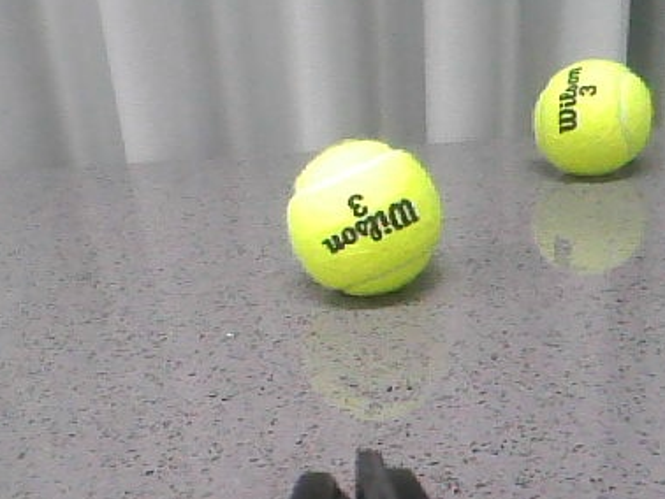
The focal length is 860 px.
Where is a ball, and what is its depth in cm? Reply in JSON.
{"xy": [363, 216], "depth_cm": 35.8}
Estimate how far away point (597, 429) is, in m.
0.28
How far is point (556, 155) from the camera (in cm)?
51.8
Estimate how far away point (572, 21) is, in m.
0.63
